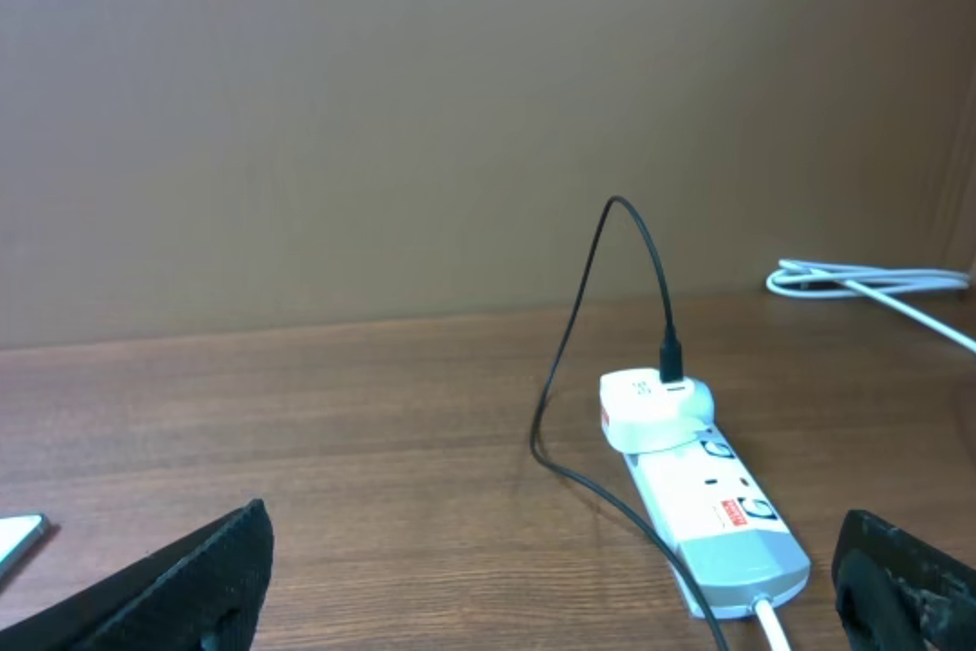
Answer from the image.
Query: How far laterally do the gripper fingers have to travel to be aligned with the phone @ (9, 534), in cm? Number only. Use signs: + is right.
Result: -33.2
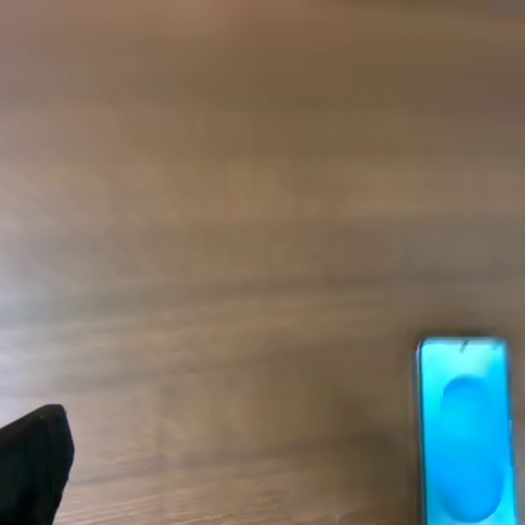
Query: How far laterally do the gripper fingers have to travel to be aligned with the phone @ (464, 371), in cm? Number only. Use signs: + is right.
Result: +11.2
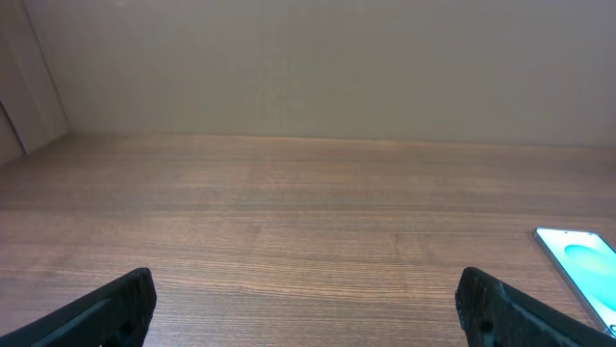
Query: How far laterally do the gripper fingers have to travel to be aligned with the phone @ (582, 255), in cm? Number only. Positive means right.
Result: +29.9
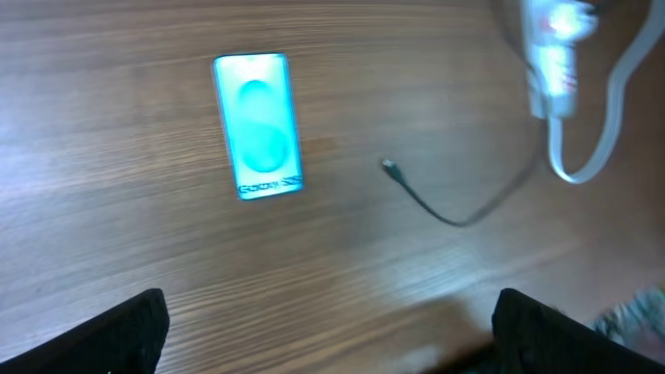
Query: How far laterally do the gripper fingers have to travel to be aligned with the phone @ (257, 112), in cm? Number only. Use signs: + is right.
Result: -7.8
